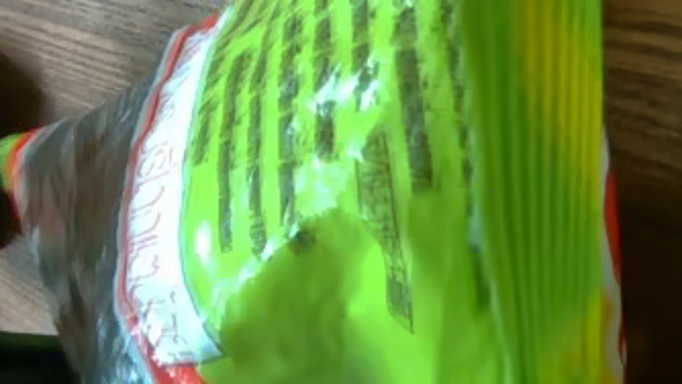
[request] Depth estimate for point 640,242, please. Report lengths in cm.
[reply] About 9 centimetres
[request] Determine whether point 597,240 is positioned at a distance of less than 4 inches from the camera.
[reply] Yep
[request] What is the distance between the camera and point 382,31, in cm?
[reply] About 7 centimetres
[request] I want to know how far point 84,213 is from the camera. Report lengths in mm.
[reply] About 120 millimetres
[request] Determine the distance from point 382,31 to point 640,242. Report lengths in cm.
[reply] About 5 centimetres
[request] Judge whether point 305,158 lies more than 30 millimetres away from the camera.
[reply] Yep
